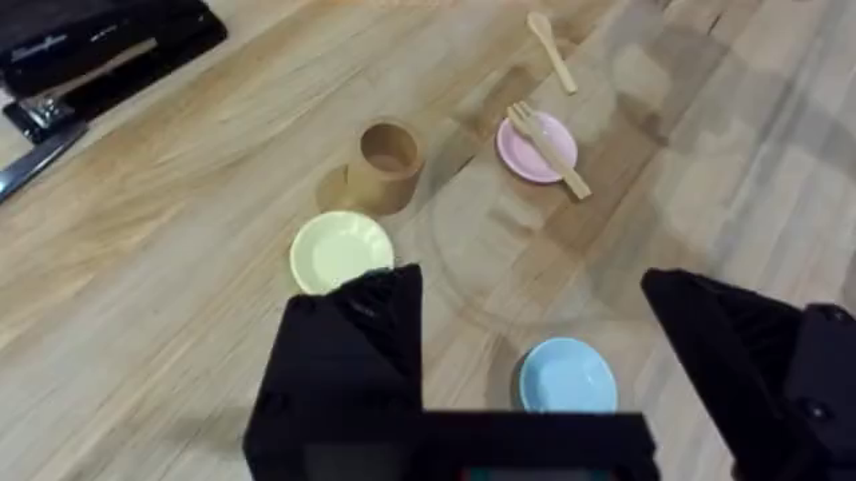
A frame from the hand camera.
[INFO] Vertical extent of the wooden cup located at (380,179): 5.8 centimetres
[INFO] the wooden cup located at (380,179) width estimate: 5.1 centimetres
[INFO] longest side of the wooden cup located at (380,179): 7.5 centimetres
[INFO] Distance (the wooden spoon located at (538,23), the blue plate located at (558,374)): 38.1 centimetres
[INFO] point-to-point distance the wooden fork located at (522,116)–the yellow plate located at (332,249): 22.2 centimetres
